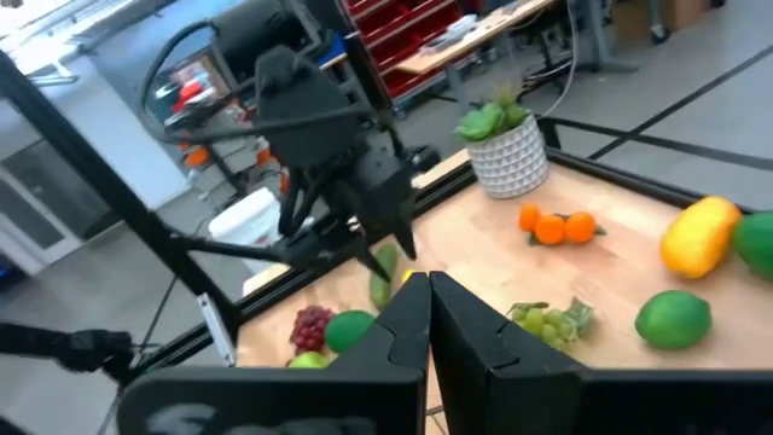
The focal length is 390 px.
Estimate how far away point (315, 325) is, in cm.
63.7
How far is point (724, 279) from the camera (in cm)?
41.9
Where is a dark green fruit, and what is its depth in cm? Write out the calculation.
Pixel: (753, 233)
Endpoints: (753, 214), (753, 270)
Size in the image = 270 - 214 = 56 px
True size ~ 5.7 cm
Depth = focal length * true size / size in the image = 390 * 5.7 / 56 = 39.7 cm
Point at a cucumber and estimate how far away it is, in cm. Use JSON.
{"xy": [388, 251], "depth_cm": 73.0}
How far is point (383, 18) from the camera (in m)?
4.101
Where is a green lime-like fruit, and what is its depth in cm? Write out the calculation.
Pixel: (672, 324)
Endpoints: (672, 290), (672, 348)
Size in the image = 348 - 290 = 58 px
True size ~ 5.6 cm
Depth = focal length * true size / size in the image = 390 * 5.6 / 58 = 37.7 cm
